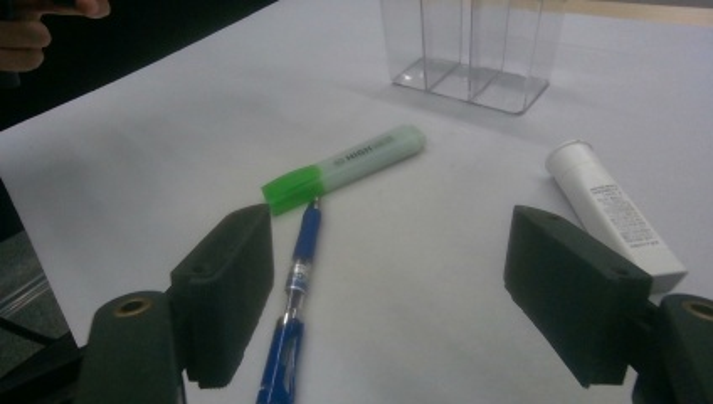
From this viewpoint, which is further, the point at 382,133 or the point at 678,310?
the point at 382,133

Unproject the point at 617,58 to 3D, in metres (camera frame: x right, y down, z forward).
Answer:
(0.224, -0.123, 0.310)

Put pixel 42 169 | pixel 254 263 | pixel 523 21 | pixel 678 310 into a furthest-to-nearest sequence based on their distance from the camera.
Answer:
1. pixel 42 169
2. pixel 523 21
3. pixel 254 263
4. pixel 678 310

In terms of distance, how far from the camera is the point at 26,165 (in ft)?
1.166

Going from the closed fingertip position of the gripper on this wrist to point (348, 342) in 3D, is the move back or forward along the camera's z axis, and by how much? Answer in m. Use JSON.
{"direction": "forward", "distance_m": 0.065}

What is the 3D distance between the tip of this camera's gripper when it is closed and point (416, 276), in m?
0.093

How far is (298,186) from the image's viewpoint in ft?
0.803

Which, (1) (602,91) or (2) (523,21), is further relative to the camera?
(1) (602,91)

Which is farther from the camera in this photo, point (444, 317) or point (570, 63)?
point (570, 63)

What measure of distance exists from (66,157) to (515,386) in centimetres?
42.2

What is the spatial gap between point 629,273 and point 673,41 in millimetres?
367

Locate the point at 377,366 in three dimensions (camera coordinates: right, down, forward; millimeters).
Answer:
(10, 75, 167)

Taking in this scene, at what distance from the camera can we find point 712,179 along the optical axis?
0.205 meters

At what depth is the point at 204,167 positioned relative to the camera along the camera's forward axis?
301mm

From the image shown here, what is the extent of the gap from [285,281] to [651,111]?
274 mm

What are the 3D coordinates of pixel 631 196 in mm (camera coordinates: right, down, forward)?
(157, -3, 207)

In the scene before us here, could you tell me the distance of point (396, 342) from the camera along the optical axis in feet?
0.568

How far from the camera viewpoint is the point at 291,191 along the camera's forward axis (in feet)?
0.800

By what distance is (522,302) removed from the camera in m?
0.092

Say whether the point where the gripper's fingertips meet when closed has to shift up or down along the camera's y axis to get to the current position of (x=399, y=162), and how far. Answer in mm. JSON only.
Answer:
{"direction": "up", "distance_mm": 35}

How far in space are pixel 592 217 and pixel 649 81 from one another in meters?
0.175

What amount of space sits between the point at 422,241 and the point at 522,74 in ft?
0.470

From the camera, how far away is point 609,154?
23.3 cm

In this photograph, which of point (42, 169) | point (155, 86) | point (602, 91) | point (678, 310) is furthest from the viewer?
point (155, 86)

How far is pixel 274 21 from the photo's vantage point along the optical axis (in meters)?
0.524

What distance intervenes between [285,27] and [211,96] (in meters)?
0.175

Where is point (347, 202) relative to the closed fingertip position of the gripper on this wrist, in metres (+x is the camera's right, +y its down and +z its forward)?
(-0.015, -0.006, 0.132)
